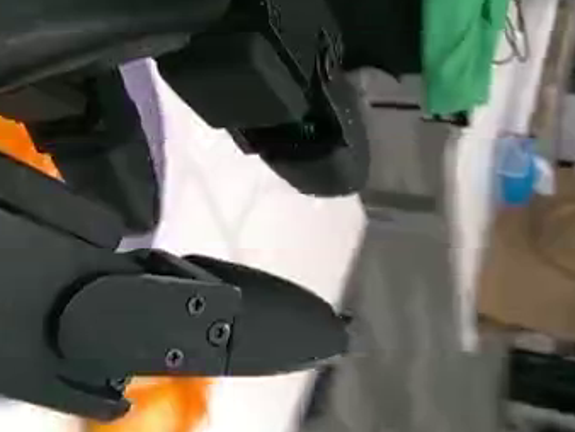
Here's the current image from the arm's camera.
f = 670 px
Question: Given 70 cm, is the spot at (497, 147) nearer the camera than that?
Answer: No.

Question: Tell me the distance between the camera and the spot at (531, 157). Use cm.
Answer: 119

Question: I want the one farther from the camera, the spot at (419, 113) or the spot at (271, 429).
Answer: spot at (419, 113)

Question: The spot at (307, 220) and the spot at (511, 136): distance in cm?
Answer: 70

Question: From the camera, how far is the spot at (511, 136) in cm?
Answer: 122

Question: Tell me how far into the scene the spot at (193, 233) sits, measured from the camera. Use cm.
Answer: 47

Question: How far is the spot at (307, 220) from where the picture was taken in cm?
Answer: 66

